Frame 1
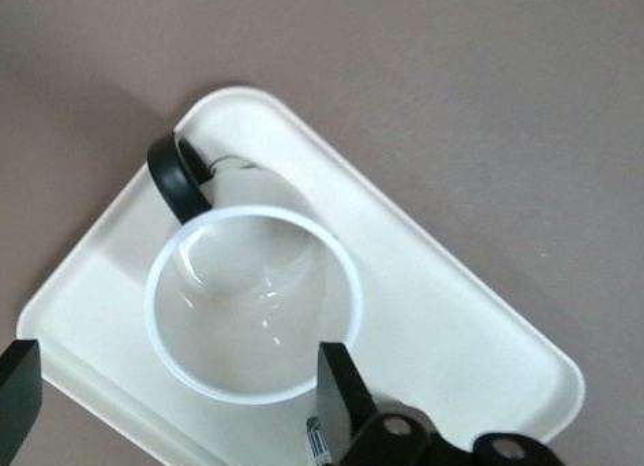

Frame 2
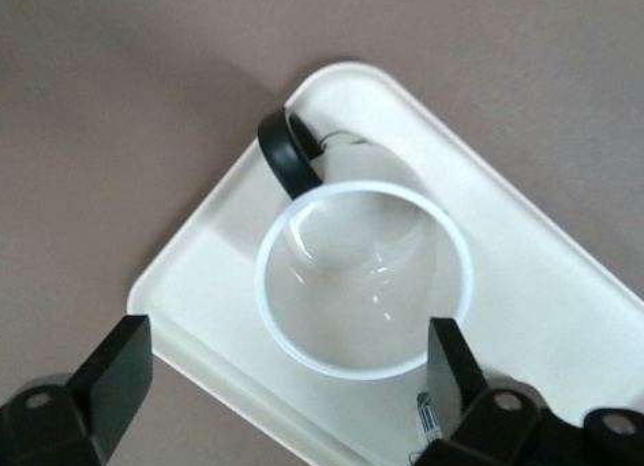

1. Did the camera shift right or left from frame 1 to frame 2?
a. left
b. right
a. left
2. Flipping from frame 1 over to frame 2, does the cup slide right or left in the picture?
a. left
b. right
b. right
